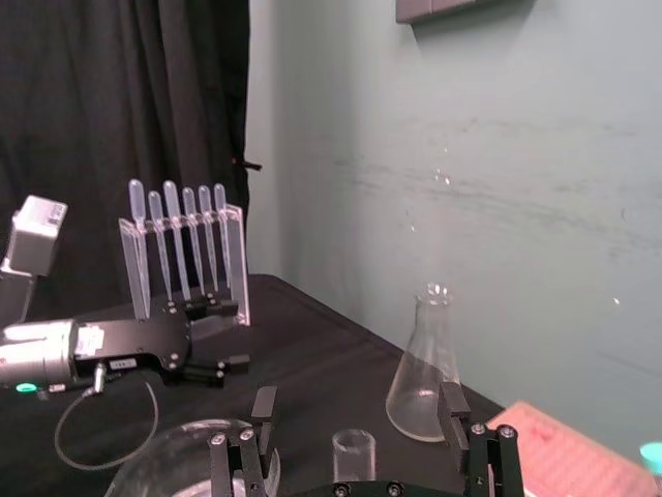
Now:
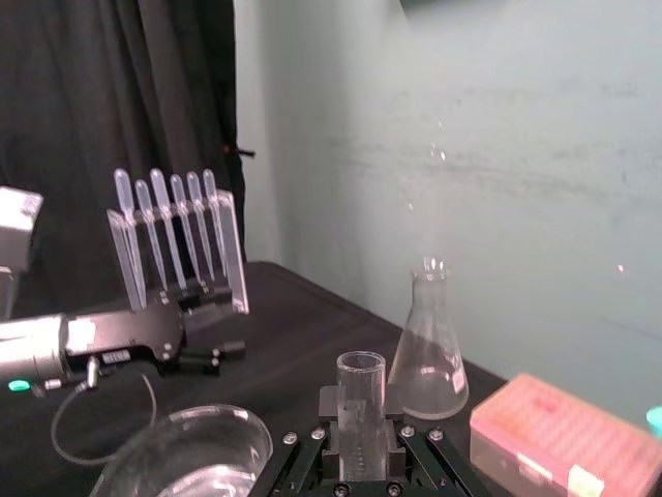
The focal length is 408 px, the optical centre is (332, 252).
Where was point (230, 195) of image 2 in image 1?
[239, 209]
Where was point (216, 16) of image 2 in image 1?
[233, 32]
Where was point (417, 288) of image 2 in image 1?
[420, 312]
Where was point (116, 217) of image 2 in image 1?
[127, 226]
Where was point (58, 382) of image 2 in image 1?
[63, 386]
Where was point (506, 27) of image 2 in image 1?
[514, 63]
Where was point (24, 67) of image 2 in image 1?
[42, 71]
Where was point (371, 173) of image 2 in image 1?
[376, 193]
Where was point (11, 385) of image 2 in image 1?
[19, 387]
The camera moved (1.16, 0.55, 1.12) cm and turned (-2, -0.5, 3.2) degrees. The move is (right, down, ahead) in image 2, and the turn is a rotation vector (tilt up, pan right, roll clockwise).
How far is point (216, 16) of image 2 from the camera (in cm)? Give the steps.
Same point in image 1: (233, 32)
Lens distortion: small
Without the rotation = (233, 32) rotated by (2, 0.5, -3.2) degrees = (222, 20)
Parallax in x = 222 − 216 = 6 px, too small to triangulate
Estimated depth ≈ 103.3 cm
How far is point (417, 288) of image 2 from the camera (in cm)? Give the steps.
Same point in image 1: (420, 312)
Lens distortion: small
Without the rotation = (420, 312) rotated by (2, 0.5, -3.2) degrees = (426, 293)
Parallax in x = 426 − 417 = 9 px, too small to triangulate
Estimated depth ≈ 39.0 cm
